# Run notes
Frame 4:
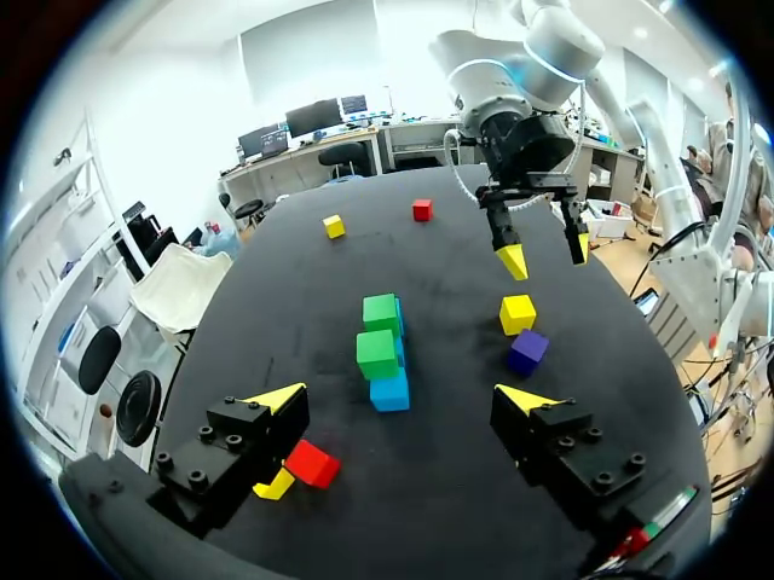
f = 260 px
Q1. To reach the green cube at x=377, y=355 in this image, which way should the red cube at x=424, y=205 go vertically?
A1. down

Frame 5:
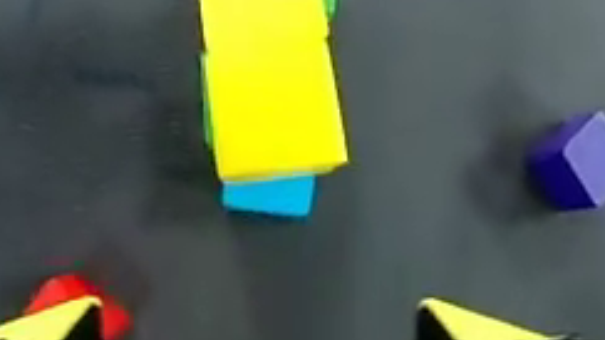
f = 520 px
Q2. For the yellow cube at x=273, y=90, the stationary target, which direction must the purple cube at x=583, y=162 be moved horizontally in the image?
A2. left

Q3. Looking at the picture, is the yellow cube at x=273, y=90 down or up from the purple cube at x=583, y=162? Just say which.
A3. up

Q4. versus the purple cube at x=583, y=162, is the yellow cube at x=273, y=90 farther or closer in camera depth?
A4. closer

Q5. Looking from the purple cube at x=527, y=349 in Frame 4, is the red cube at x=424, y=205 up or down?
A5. up

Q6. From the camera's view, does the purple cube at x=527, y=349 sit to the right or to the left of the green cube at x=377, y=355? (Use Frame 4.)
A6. right

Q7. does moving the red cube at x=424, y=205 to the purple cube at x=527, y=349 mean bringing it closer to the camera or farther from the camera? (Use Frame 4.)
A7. closer

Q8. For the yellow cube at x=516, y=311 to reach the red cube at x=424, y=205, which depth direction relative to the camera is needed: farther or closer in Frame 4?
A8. farther

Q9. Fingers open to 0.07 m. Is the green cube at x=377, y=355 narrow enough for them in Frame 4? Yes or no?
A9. Yes

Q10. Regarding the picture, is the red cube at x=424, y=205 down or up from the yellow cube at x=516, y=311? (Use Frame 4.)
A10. up

